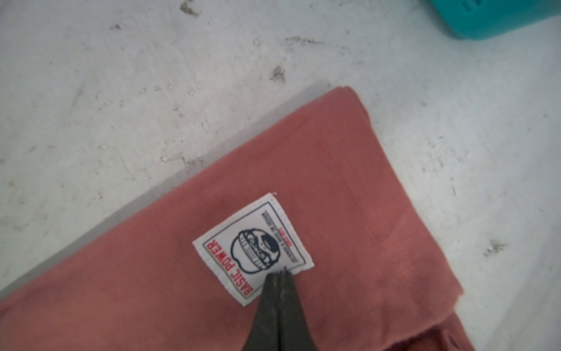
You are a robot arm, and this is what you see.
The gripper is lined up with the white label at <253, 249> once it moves 0.012m left and 0.019m up.
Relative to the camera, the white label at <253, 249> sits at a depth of 0.090m.
